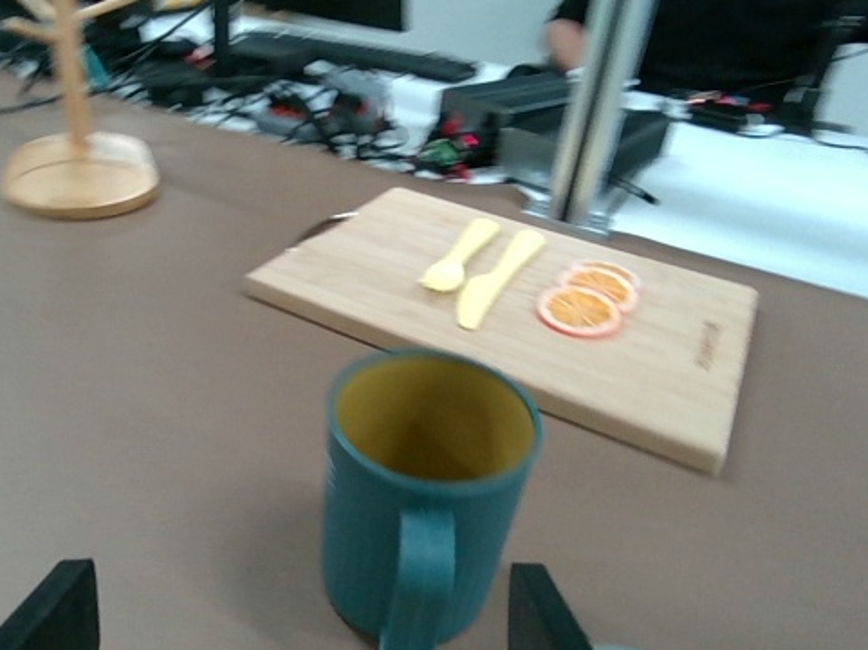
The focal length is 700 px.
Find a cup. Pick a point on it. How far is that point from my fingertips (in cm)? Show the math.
Where the fingertips would meet: at (302, 602), depth ≈ 16.4 cm
Cup: at (430, 495), depth ≈ 23.2 cm
Ahead = object depth − fingertip depth = 23.2 − 16.4 = 6.8 cm
Right of the fingertips ≈ 3.8 cm
Down from the fingertips ≈ -1.0 cm
Straight-line distance = √(ahead² + right² + down²) = √(6.8² + 3.8² + (-1.0)²) = 7.9 cm
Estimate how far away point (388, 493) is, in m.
0.238
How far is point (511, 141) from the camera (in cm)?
78.5
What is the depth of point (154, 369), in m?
0.435
